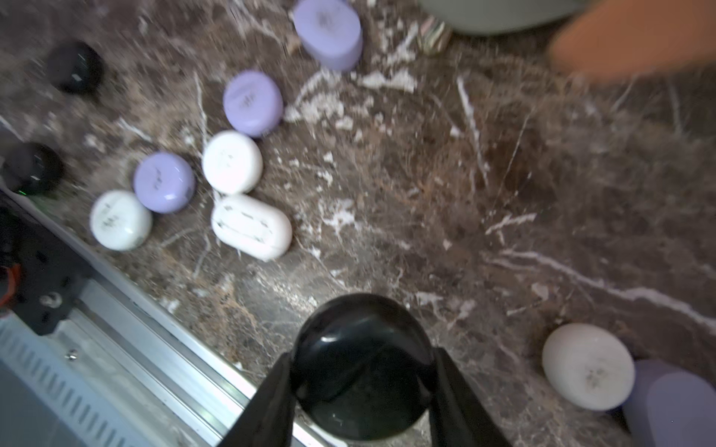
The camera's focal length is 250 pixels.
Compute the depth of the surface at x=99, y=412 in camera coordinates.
0.222 meters.
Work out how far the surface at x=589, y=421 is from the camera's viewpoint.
0.176 meters.
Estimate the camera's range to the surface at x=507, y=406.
0.183 meters.
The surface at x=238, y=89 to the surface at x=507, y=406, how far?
0.309 meters.
